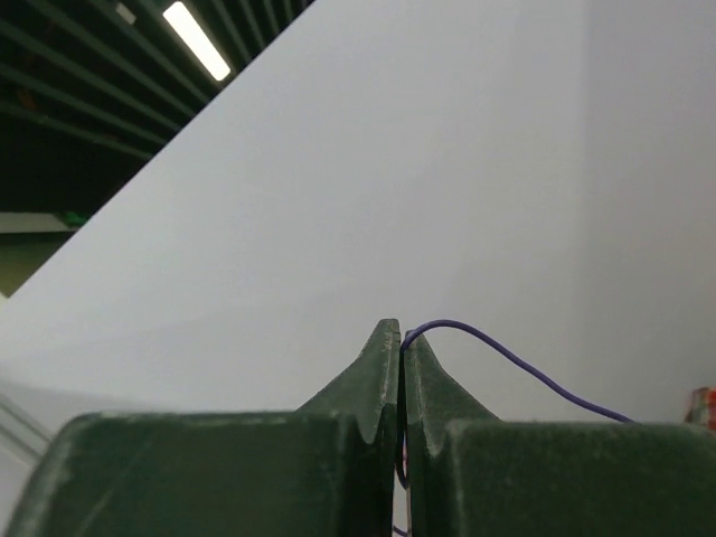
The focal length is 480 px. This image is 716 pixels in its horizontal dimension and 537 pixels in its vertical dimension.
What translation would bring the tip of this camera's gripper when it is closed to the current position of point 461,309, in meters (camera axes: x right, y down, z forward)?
(0.139, 0.040, 0.550)

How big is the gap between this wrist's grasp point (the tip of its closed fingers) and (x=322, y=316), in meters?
0.547

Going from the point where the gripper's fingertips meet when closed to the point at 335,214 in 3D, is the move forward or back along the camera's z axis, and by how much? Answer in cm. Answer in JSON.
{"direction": "forward", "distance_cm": 52.9}

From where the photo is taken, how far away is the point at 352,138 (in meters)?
0.667

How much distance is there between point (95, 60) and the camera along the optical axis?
2.421m

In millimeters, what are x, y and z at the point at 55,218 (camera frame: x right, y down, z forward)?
(-1772, -293, 3013)

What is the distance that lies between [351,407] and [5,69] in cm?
257.8

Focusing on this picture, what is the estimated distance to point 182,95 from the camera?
10.094 feet

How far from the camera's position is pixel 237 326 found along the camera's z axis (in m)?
0.686

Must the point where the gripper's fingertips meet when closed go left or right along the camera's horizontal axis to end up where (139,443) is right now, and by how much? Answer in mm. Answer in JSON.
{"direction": "left", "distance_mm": 29}

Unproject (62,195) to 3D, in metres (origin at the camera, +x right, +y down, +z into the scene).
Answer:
(-1.674, -0.417, 2.909)

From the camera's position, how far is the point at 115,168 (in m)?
3.133

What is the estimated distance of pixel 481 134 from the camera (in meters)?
0.675

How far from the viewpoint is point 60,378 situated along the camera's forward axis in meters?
0.680

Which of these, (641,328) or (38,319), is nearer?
(38,319)

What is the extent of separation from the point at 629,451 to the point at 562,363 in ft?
2.478

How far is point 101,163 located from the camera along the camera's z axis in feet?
9.801

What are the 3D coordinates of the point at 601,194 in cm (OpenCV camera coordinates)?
(36.4, -11.2, 69.0)

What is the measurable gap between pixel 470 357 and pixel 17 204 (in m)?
2.807

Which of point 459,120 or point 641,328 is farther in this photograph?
point 641,328

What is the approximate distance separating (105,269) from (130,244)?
0.046 metres

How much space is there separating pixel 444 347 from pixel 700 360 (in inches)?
16.97

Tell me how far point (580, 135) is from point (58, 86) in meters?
2.473

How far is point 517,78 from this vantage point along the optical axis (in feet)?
2.192
